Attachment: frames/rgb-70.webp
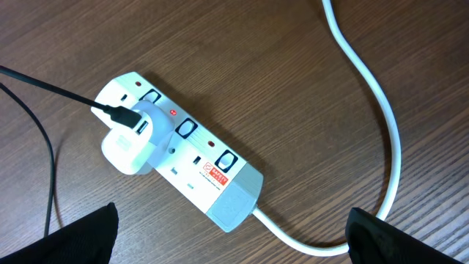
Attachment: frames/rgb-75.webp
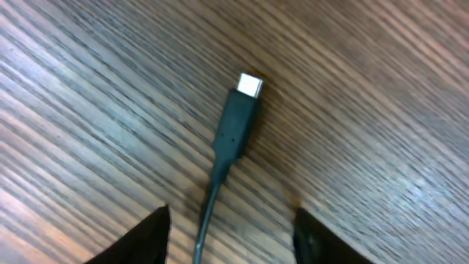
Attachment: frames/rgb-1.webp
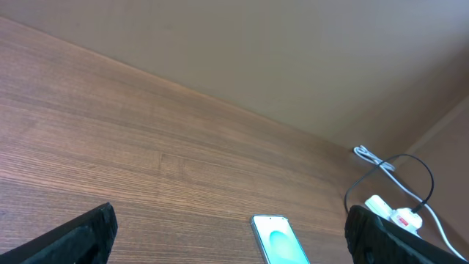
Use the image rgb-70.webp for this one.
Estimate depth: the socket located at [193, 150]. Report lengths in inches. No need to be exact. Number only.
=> 9
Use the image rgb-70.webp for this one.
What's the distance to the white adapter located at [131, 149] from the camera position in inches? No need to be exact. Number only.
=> 8
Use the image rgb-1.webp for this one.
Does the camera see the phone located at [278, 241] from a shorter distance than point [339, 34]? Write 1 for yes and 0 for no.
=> 1
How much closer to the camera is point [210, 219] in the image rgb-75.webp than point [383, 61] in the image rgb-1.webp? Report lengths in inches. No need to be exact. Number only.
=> 23
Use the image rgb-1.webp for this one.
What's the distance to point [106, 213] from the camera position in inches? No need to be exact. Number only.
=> 3
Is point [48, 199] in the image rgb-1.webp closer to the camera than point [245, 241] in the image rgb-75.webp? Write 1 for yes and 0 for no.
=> 0
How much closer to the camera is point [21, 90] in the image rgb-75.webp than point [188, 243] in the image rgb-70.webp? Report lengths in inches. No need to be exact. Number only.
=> 6
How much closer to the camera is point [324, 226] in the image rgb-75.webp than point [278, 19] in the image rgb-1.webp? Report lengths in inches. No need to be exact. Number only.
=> 19
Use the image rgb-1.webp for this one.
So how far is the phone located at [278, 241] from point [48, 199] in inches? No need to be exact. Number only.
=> 11
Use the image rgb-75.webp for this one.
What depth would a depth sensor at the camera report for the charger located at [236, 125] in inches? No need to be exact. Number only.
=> 3
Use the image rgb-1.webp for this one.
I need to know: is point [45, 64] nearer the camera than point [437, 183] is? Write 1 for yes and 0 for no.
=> 1
